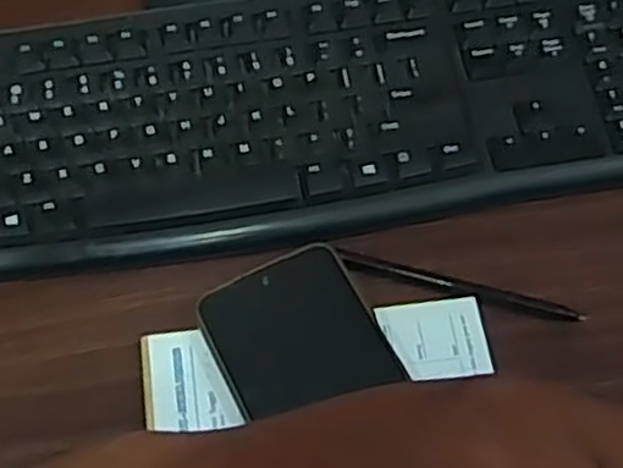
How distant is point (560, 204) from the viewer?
45.4cm

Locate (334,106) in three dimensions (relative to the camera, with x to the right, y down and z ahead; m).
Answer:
(0.012, -0.068, 0.457)

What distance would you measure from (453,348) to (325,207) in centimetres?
9.7

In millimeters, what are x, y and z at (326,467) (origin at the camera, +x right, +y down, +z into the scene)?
(2, 35, 124)

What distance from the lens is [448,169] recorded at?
446mm

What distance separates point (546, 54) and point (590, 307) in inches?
5.59

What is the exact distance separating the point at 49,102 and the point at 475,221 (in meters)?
0.237

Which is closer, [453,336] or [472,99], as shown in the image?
[453,336]

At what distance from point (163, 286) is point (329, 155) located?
110mm

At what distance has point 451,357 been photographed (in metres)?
0.412

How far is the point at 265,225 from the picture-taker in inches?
17.23

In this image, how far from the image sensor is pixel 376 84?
46.5 centimetres

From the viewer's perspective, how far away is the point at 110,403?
39.7 centimetres

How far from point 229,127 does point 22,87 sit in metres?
0.118

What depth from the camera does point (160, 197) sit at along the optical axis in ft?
1.430

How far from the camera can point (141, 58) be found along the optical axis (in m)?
0.471

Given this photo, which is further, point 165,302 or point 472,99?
point 472,99

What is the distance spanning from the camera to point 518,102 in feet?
1.529

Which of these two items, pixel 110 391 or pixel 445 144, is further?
pixel 445 144

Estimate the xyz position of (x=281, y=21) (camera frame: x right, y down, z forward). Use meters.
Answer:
(-0.017, -0.119, 0.482)

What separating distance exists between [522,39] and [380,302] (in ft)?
0.565
